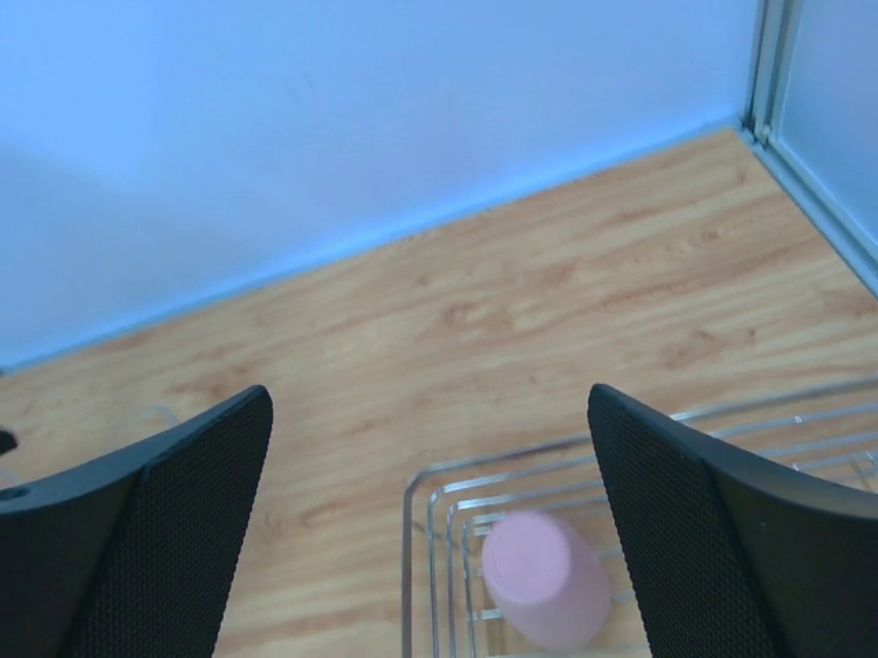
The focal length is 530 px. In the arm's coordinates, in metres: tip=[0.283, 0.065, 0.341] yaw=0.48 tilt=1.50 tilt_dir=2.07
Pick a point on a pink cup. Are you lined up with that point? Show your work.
Pink cup: at (546, 581)
Going straight down, the gripper lands at: (544, 556)
Error right in the image ≈ 0.000 m
Error up in the image ≈ -0.013 m
Image right, in the arm's axes = (cos(yaw), sin(yaw)) = (cos(0.48), sin(0.48)) = (0.887, 0.462)
Image up, in the arm's axes = (-sin(yaw), cos(yaw)) = (-0.462, 0.887)
Move = error right · image right + error up · image up = 0.000 · (0.887, 0.462) + (-0.013) · (-0.462, 0.887) = (0.006, -0.012) m
Goal = tip + move = (0.283, 0.065) + (0.006, -0.012) = (0.289, 0.053) m
Distance to move = √(0.006² + (-0.012)²) = 0.013 m
Lined up (within 0.02 m)? 0.013 < 0.02, so yes
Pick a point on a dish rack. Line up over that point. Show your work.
Dish rack: at (818, 431)
Going straight down, the gripper lands at: (544, 556)
Error right in the image ≈ 0.206 m
Error up in the image ≈ 0.104 m
Image right, in the arm's axes = (cos(yaw), sin(yaw)) = (cos(0.48), sin(0.48)) = (0.887, 0.462)
Image up, in the arm's axes = (-sin(yaw), cos(yaw)) = (-0.462, 0.887)
Move = error right · image right + error up · image up = 0.206 · (0.887, 0.462) + 0.104 · (-0.462, 0.887) = (0.135, 0.187) m
Goal = tip + move = (0.283, 0.065) + (0.135, 0.187) = (0.418, 0.252) m
Distance to move = √(0.135² + 0.187²) = 0.231 m
Lined up to begin with (within 0.02 m)? 0.231 ≥ 0.02, so no
